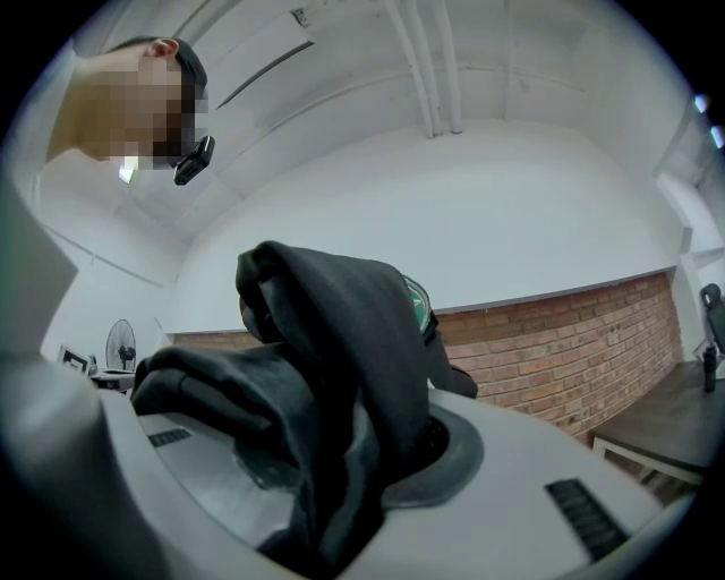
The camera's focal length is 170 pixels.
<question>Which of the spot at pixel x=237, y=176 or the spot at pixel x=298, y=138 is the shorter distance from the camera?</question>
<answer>the spot at pixel x=298, y=138</answer>
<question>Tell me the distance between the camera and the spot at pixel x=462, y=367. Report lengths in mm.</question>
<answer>approximately 622 mm</answer>
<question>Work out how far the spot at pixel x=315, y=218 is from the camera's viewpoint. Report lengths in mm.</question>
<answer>approximately 1091 mm</answer>
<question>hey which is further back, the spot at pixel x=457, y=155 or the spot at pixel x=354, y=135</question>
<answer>the spot at pixel x=354, y=135</answer>
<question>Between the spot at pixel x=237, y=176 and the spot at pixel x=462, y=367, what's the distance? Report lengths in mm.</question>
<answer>approximately 2612 mm</answer>
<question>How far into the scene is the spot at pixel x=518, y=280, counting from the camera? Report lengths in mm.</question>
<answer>approximately 557 mm</answer>
